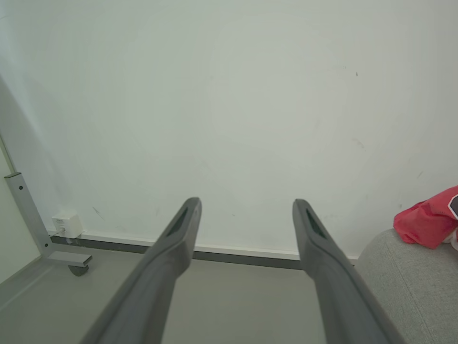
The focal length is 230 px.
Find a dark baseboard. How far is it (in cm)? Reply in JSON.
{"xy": [202, 256], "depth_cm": 85.9}
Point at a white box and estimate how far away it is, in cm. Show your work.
Location: (69, 227)
Opposite edges: (64, 212), (71, 238)
Size in the image = sqrt((71 - 64)**2 + (238 - 212)**2) = 27 px
True size ~ 10.7 cm
Depth = focal length * true size / size in the image = 230 * 10.7 / 27 = 91.1 cm
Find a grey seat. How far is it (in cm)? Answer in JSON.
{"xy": [442, 307], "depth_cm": 26.8}
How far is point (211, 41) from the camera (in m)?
0.569
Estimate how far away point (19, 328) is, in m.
0.641
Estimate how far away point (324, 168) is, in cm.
63.7
